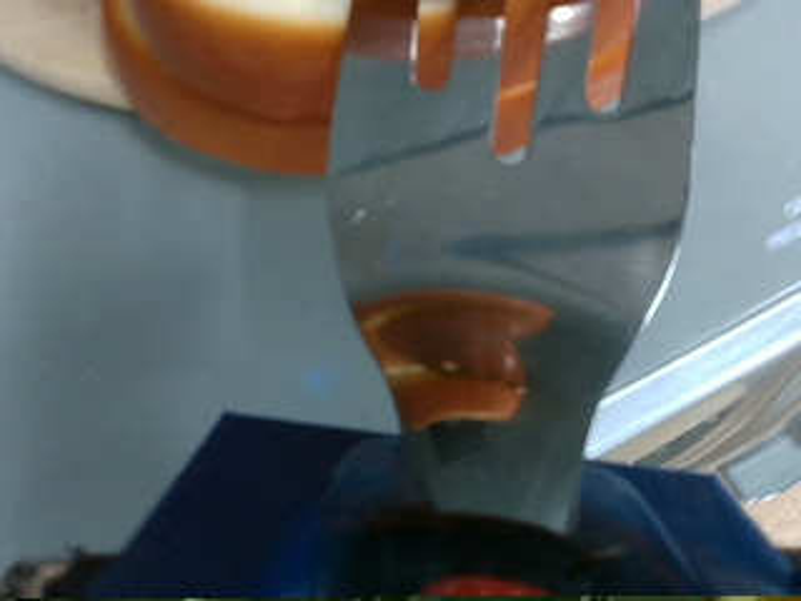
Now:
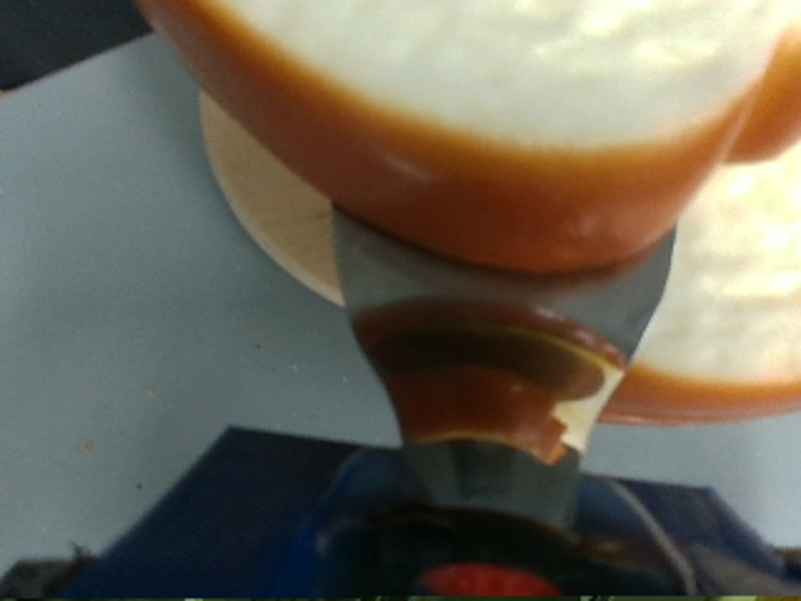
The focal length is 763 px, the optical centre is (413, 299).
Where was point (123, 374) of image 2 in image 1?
out of view
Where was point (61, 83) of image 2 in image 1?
out of view
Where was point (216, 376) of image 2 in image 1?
out of view
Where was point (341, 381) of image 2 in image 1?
[52, 166]
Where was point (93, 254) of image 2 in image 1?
out of view
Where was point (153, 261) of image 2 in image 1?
out of view
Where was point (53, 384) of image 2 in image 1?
out of view
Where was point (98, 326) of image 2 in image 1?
out of view
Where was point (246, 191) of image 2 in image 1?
out of view
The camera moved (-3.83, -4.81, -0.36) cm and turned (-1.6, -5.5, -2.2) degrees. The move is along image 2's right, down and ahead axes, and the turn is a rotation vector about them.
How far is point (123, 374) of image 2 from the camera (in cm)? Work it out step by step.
Match in image 1: out of view, so can't triangulate
Estimated depth ~ 15.5 cm
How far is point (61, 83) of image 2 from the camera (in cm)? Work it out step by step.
Match in image 1: out of view, so can't triangulate
Estimated depth ~ 17.0 cm
